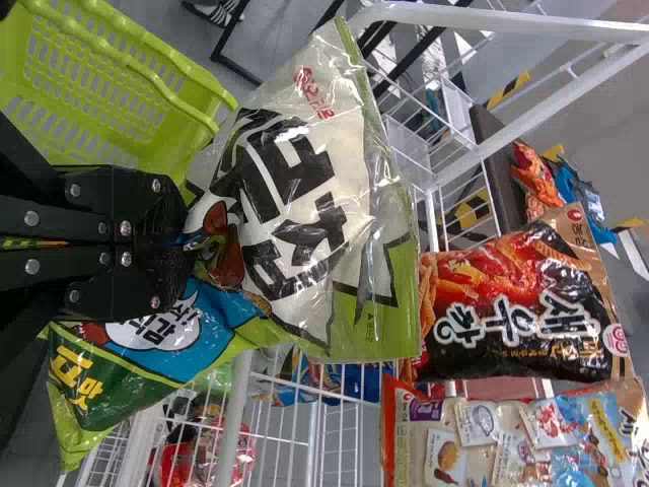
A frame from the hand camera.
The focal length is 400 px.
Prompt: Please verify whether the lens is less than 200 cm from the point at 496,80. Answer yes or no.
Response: No.

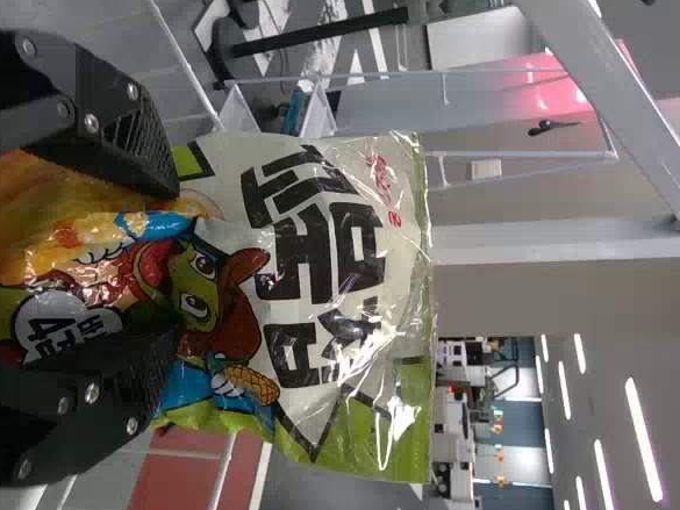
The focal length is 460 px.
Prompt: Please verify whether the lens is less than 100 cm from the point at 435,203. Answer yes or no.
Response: No.

